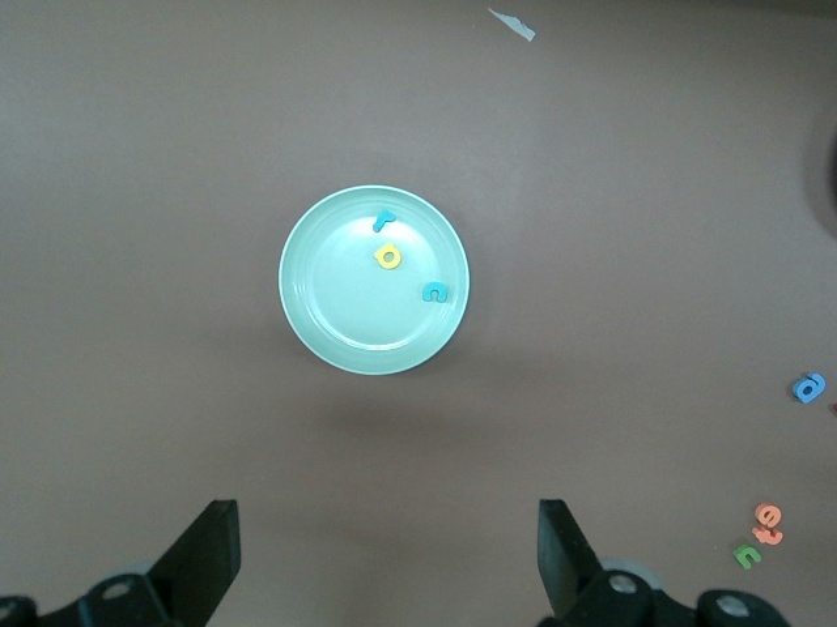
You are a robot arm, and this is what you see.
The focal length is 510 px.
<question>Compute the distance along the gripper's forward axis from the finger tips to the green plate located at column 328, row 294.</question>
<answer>393 mm</answer>
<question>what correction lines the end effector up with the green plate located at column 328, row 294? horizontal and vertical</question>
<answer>92 mm left, then 55 mm up</answer>
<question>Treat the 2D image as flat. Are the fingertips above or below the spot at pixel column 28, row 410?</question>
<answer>below</answer>
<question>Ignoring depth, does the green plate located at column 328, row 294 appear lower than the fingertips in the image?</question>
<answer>no</answer>
